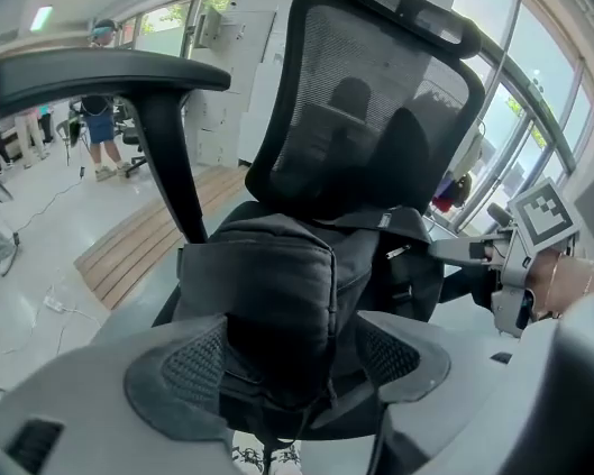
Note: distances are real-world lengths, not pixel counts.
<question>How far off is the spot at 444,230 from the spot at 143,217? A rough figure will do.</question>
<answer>12 feet</answer>
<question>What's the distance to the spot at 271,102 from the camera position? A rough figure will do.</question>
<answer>4 feet</answer>
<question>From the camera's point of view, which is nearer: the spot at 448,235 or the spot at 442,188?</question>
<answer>the spot at 442,188</answer>
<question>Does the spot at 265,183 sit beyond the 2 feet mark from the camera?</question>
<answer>no</answer>
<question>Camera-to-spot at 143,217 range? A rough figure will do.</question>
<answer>3 feet</answer>
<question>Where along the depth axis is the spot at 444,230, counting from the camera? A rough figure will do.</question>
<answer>7 feet</answer>
